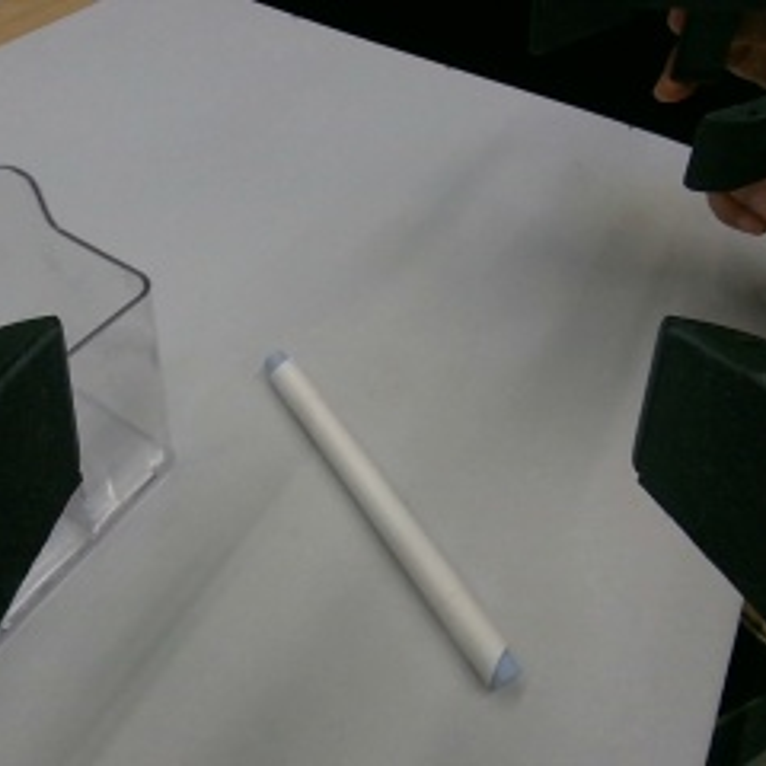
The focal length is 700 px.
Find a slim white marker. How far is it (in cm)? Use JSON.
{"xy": [438, 582], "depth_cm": 22.5}
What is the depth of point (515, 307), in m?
0.32
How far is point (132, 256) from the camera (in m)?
0.34
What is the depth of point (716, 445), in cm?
8.2
